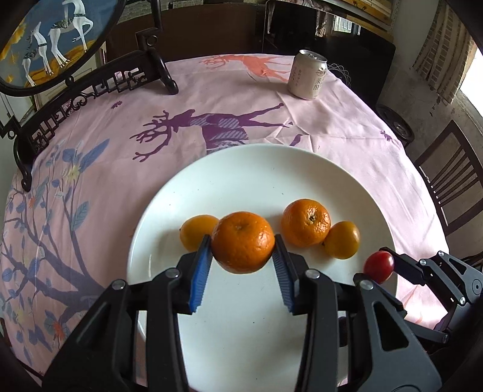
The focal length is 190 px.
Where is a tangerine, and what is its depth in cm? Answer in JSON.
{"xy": [305, 222], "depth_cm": 14.6}
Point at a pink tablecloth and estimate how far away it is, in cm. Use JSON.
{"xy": [347, 126], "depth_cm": 26.6}
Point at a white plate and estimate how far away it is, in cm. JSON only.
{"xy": [247, 172], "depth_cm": 19.1}
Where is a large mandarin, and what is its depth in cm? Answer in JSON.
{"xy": [243, 241], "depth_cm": 10.0}
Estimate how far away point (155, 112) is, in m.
0.263
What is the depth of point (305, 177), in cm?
19.5
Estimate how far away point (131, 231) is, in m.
0.164
